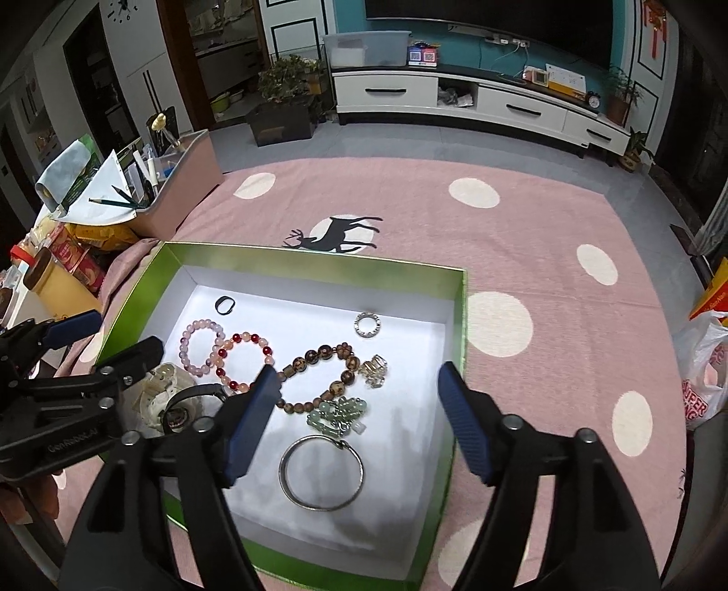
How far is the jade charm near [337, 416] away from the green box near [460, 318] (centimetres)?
approximately 10.8 centimeters

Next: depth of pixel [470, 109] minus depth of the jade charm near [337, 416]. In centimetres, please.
approximately 110.1 centimeters

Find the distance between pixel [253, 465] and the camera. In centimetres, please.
approximately 17.3 centimeters

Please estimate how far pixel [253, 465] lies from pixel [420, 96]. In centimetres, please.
approximately 172.7 centimeters

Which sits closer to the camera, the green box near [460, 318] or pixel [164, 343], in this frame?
the green box near [460, 318]

